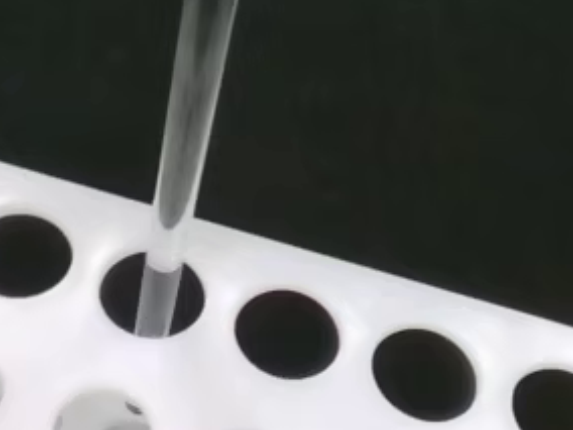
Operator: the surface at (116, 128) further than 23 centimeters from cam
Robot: yes
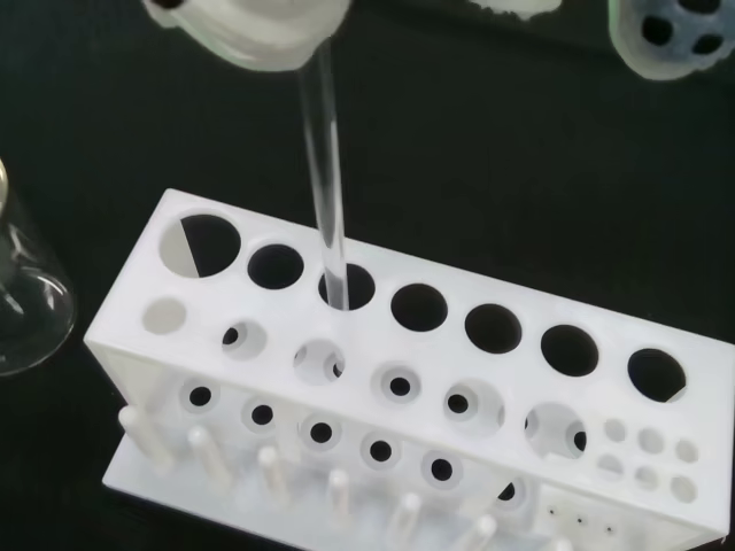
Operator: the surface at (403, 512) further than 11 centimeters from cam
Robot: yes
